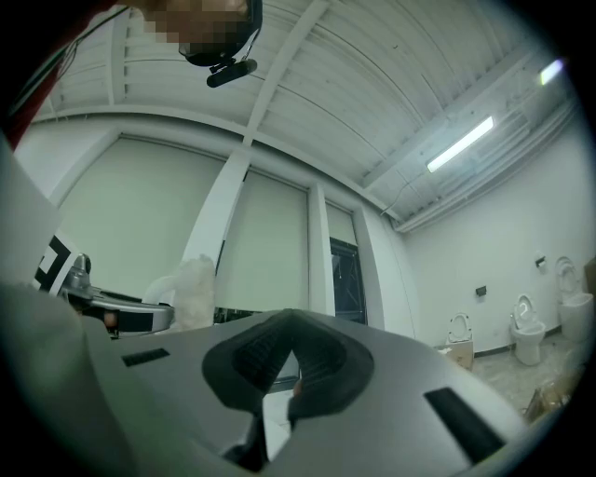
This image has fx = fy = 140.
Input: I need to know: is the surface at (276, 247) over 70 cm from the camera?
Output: Yes
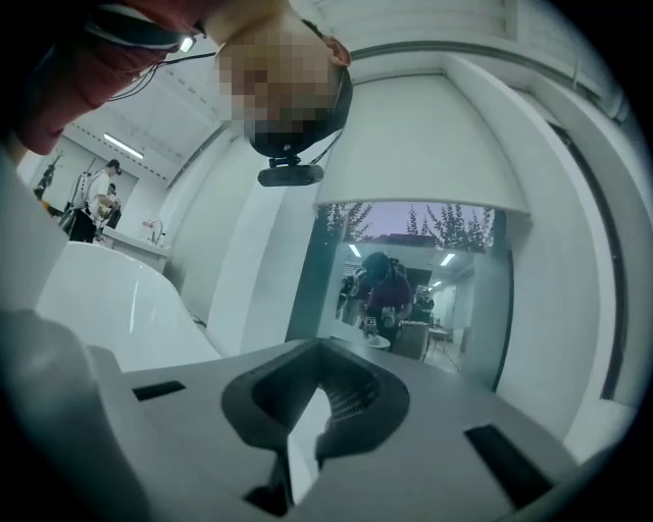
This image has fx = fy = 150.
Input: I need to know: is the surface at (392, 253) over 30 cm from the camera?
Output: Yes
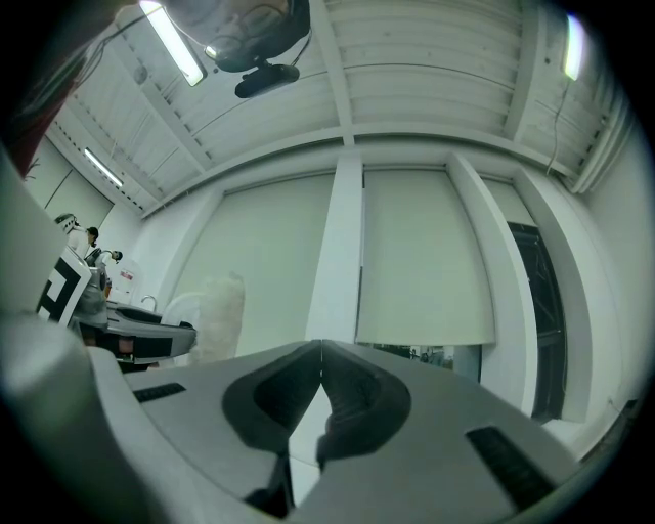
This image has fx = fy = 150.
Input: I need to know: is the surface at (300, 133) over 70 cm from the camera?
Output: Yes
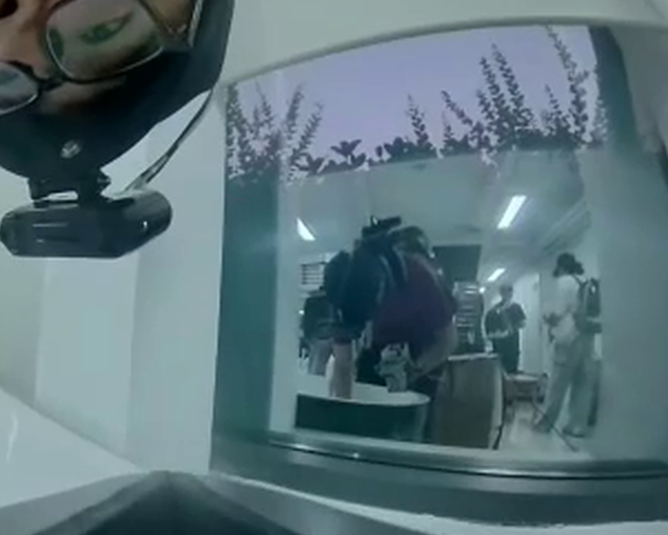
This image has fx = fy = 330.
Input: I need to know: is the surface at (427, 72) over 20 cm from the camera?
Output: Yes
